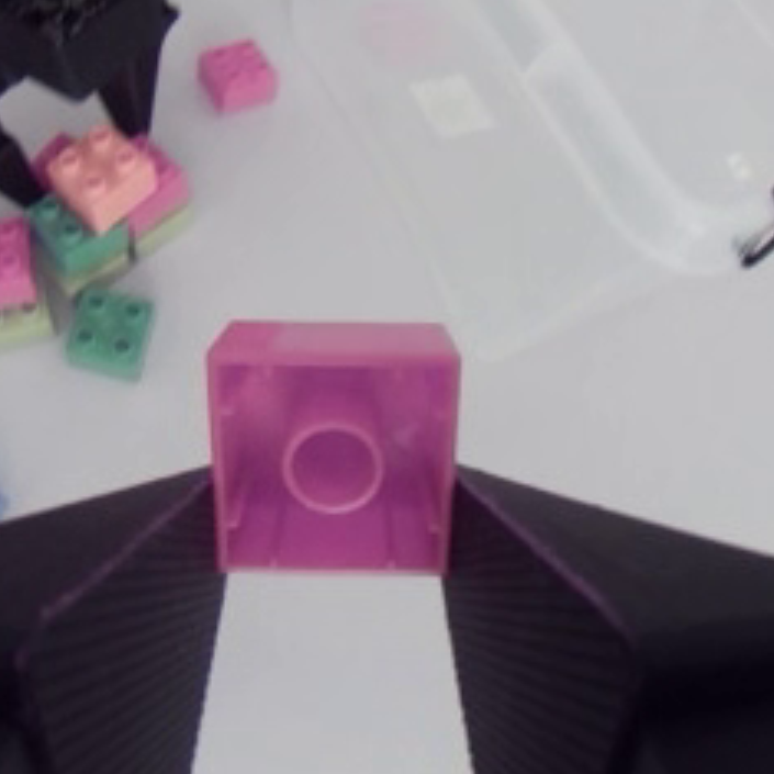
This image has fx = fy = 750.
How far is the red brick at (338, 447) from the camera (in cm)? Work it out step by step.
True size: about 3.1 cm
Opposite edges: (210, 445), (451, 449)
Size in pixels = sqrt((451 - 210)^2 + (449 - 445)^2) = 241 px
Distance = focal length * true size / size in pixels = 750 * 3.1 / 241 = 9.6 cm
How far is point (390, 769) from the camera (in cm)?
26.0
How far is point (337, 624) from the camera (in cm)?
28.4
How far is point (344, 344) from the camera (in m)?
0.095
